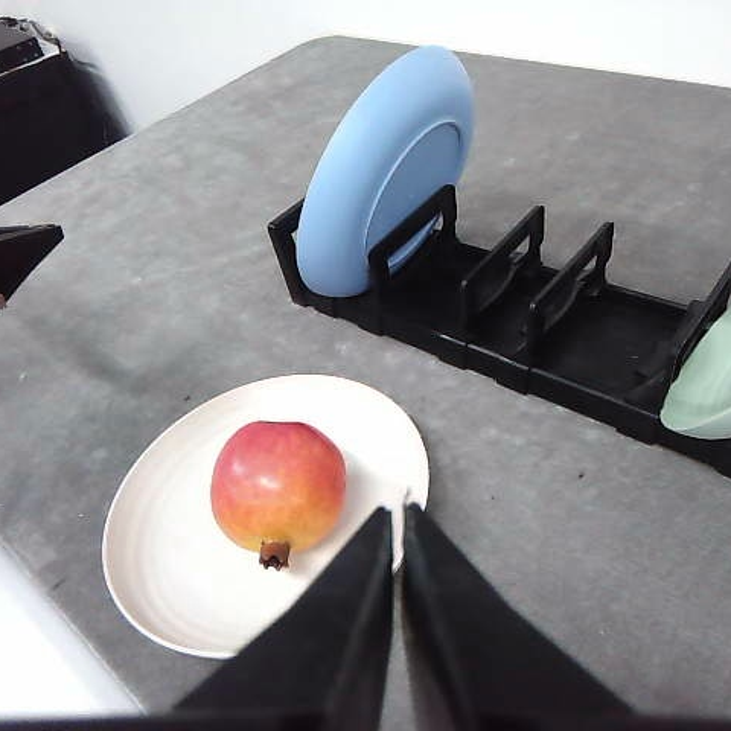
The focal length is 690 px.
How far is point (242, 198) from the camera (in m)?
0.749
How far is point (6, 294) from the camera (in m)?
0.496
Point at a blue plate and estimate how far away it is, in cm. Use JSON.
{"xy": [392, 169], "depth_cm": 45.7}
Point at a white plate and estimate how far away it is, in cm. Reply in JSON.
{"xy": [177, 570], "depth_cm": 41.4}
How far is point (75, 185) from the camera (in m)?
0.841
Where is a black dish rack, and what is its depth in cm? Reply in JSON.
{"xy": [550, 328], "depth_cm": 49.0}
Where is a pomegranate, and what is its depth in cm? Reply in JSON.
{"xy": [277, 488], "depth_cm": 38.3}
